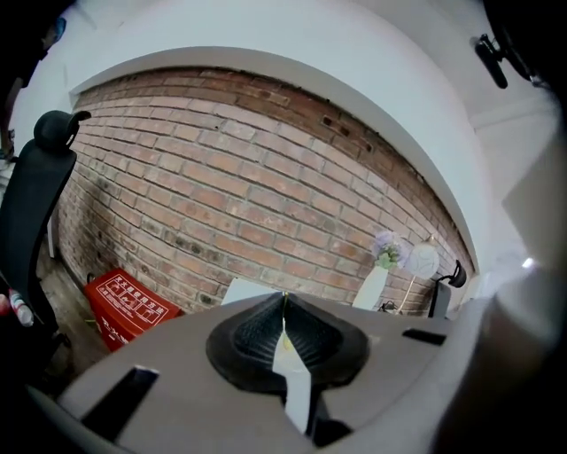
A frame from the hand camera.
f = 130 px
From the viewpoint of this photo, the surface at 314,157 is 0.419 m away.
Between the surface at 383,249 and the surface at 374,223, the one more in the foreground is the surface at 383,249.
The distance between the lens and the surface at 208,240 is 0.404 m.
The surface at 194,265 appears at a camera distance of 0.406 m.
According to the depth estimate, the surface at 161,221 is 0.374 m from the camera.
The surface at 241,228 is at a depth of 0.414 m.
